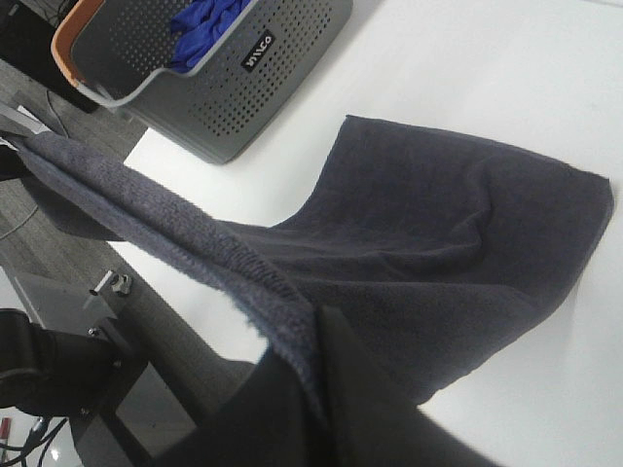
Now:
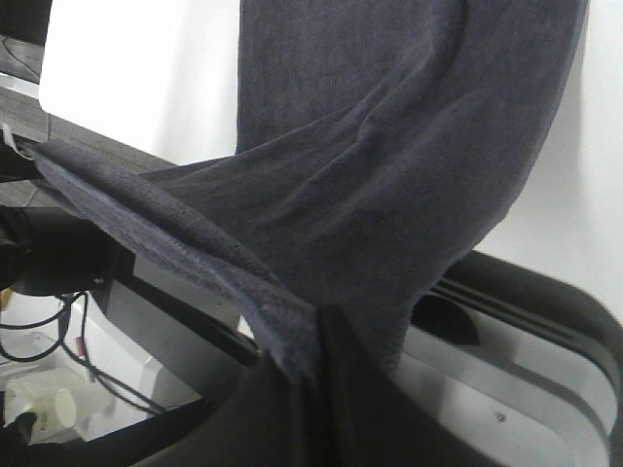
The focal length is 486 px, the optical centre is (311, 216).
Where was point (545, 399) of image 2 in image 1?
out of view
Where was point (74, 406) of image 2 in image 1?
out of view
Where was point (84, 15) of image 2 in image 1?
[160, 179]
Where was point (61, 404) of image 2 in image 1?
out of view
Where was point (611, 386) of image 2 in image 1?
out of view
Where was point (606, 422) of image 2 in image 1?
out of view
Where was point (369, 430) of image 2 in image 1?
on the gripper
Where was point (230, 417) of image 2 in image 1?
on the gripper
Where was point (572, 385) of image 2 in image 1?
out of view
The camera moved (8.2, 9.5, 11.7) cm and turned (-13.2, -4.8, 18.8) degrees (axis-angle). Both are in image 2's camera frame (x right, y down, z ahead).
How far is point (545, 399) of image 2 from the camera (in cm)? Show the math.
Same point in image 1: out of view, so can't triangulate
Depth ≈ 48.4 cm
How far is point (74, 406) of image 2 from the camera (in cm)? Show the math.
Same point in image 1: out of view, so can't triangulate
Depth ≈ 93.4 cm
